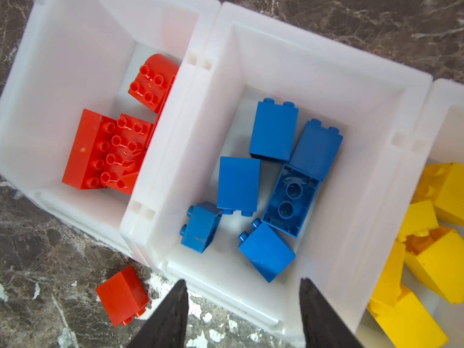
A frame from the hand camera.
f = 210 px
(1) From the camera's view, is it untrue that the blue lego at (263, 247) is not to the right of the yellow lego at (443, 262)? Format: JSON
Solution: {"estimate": "no"}
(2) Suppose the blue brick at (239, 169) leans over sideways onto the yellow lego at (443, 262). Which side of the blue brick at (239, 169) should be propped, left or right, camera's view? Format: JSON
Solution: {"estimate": "right"}
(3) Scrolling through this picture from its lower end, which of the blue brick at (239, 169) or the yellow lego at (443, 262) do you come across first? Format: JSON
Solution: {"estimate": "the yellow lego"}
